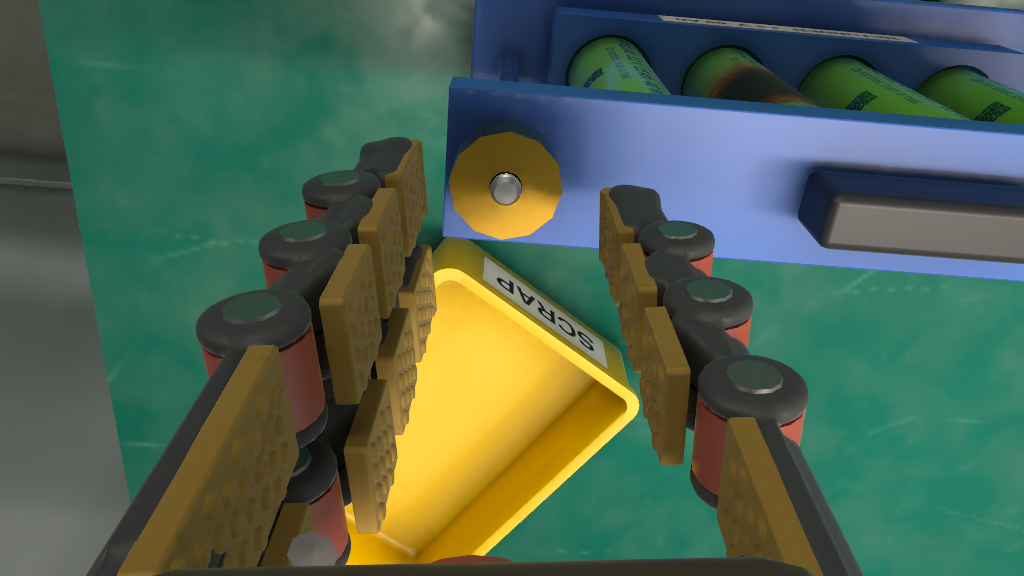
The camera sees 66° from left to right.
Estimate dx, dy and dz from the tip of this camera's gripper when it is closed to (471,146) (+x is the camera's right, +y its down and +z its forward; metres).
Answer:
(-0.011, -0.031, 0.032)

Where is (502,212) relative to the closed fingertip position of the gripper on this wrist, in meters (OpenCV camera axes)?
(-0.003, -0.015, 0.040)

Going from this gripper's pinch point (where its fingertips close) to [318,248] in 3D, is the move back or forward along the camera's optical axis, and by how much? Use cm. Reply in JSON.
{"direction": "back", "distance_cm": 4.6}

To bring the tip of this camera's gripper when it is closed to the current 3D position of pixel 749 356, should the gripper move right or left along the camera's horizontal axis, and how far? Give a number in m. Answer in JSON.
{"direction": "right", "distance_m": 0.034}

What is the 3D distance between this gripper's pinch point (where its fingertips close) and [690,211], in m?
0.08

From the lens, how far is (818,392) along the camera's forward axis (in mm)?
446

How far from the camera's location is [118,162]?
38.4cm

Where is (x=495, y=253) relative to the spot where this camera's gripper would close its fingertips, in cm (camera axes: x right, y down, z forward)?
(-0.9, -1.2, 23.8)

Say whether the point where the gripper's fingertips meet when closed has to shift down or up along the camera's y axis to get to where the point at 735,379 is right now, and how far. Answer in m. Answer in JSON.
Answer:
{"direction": "down", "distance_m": 0.018}

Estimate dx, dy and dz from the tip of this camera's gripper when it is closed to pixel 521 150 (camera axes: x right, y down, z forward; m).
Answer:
(0.002, -0.030, 0.032)

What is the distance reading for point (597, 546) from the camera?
0.50 m

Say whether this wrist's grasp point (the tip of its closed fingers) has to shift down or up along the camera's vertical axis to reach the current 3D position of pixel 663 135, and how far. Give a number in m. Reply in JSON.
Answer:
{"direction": "up", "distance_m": 0.036}

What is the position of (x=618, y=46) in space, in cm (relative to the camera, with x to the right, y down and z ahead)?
(4.3, -9.7, 31.4)

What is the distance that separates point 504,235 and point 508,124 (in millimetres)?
29

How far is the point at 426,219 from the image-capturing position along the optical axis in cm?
39.8

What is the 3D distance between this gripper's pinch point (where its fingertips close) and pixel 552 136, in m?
0.06

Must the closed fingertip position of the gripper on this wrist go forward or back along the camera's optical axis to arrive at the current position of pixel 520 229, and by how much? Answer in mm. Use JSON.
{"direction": "forward", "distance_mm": 42}

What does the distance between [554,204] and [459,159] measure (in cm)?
2.8

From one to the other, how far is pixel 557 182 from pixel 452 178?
0.090ft

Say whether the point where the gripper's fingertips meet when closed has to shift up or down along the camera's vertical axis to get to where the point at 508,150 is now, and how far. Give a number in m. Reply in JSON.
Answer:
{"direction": "up", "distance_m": 0.030}
